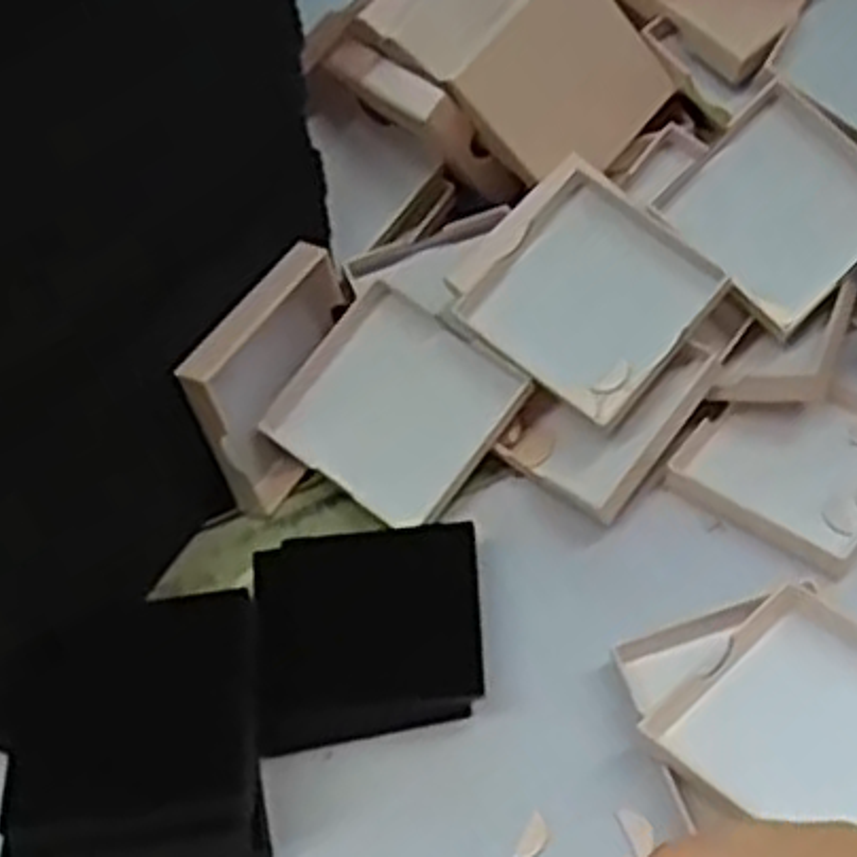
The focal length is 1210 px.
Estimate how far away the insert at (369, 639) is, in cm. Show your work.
Opposite edges: (368, 531), (368, 737)
True span ≈ 7.4 cm
Span in the image = 737 − 531 = 206 px
Depth = focal length × true span / span in the image = 1210 × 7.4 / 206 = 43.5 cm
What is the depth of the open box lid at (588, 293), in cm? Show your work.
Opposite edges: (495, 228), (666, 366)
True span ≈ 8.8 cm
Span in the image = √((666 − 495)² + (366 − 228)²) = 220 px
Depth = focal length × true span / span in the image = 1210 × 8.8 / 220 = 48.4 cm
